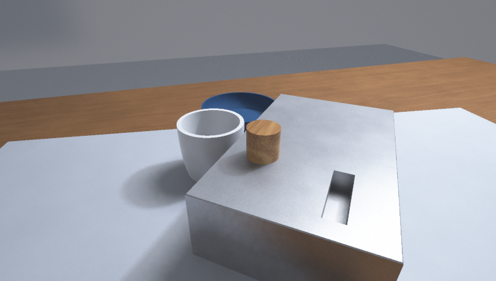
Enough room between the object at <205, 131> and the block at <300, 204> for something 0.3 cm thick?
yep
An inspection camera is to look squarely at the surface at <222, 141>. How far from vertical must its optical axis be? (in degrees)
90
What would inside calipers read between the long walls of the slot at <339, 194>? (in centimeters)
1.1
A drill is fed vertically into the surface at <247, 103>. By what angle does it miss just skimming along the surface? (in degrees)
30
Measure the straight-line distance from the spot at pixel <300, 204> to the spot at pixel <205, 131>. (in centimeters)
12.5
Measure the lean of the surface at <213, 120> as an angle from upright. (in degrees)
1
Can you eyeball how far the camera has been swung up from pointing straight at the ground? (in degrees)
61
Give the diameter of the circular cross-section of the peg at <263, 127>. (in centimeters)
2.0
